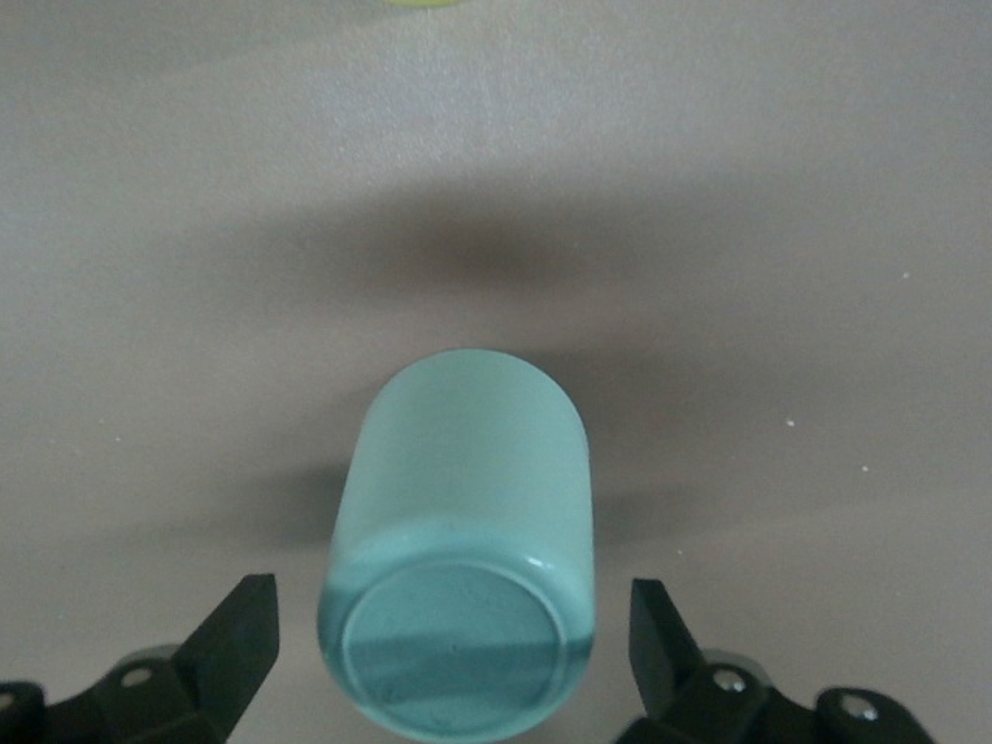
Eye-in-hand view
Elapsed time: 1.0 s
Q: To get my fingers lined up with the pale green cup seen at 461,582, which way and how far do I move sideways?
A: right 0.3 cm
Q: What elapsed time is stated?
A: The stated elapsed time is 1.0 s.
Q: What vertical correction in the tool frame aligns the tool tip with the pale green cup seen at 461,582?
A: up 2.7 cm
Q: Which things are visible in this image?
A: Teal cup-like object, black gripper jaws, grey surface, yellow-green edge
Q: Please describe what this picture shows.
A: A smooth cylindrical object lies on its side on a plain grey surface, between the two dark jaws of a gripper.
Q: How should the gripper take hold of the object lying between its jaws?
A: It should close its jaws gently on the object's opposite curved sides.
